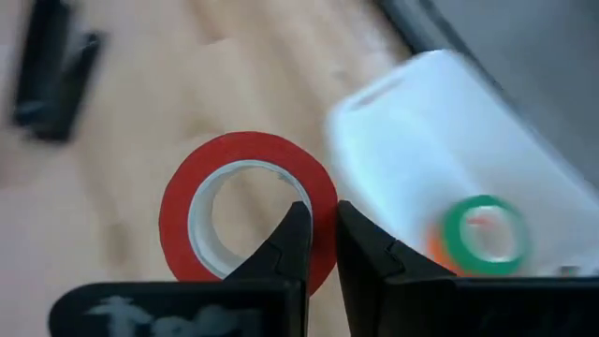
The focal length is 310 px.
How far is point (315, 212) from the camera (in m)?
0.106
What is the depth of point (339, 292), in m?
0.254
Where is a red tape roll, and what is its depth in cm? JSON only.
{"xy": [238, 146], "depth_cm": 11.1}
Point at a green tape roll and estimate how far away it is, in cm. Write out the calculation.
Location: (485, 233)
Edges: (442, 234), (527, 234)
Size in pixels = 527 - 442 = 85 px
Real size ≈ 6.4 cm
Depth = focal length × real size / size in pixels = 310 × 6.4 / 85 = 23.3 cm
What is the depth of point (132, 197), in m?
0.255
